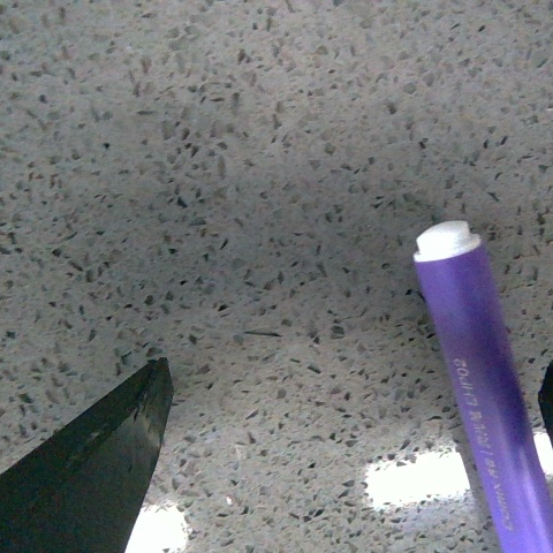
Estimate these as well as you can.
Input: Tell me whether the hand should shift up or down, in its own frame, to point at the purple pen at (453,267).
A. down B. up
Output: B
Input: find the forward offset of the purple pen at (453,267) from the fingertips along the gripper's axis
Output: 0.8 cm
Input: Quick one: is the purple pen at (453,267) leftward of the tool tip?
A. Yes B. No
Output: B
